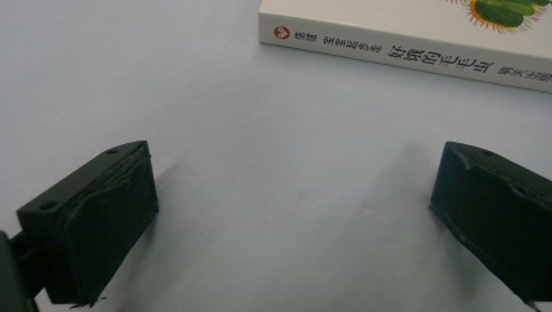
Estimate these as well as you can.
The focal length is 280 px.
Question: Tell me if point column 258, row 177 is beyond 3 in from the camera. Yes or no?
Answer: yes

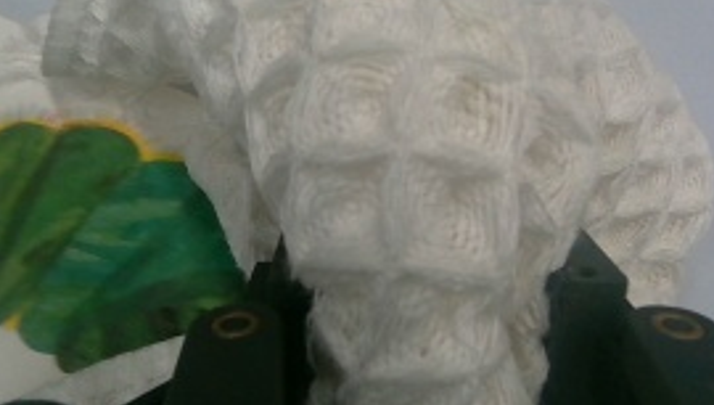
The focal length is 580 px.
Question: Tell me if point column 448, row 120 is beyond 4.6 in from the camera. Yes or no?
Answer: no

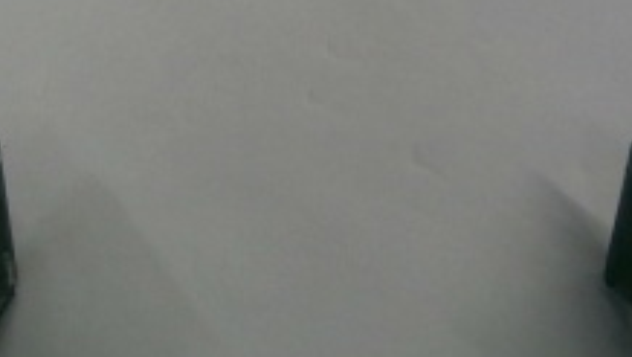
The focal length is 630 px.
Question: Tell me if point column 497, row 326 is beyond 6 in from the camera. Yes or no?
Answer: no

